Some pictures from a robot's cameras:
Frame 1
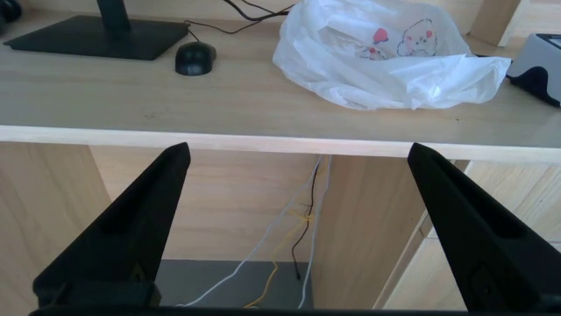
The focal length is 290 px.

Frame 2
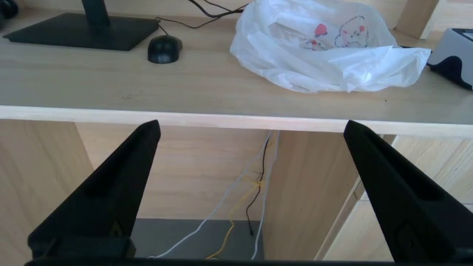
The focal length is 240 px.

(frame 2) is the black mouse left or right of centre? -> left
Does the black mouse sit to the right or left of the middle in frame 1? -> left
